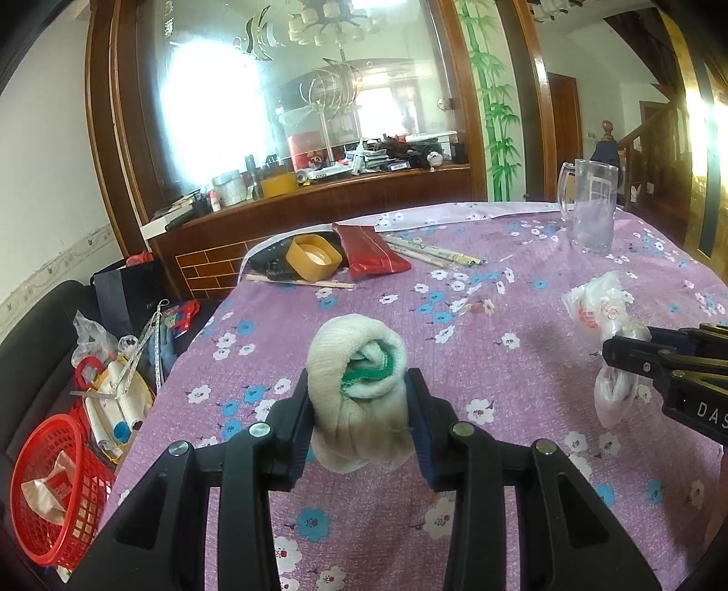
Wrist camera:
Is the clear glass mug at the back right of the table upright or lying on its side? Upright
I want to know how far the tablecloth seen at (523, 372) is from the camera. (Unit: centimeters) Roughly is fine. 20
For this image, determine the depth of the rolled cloth seen at (356, 391). (Unit: centimeters) Roughly is fine. 10
Find which of the surface at (544, 393) and the surface at (290, 153) lies farther from the camera. surface at (290, 153)
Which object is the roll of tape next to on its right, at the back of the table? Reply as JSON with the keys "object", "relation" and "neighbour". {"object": "roll of tape", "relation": "next to", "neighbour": "red packet"}
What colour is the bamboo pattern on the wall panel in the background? Green
What distance separates the surface at (335, 358) from the camera? (Unit: centimeters) Roughly is fine. 10
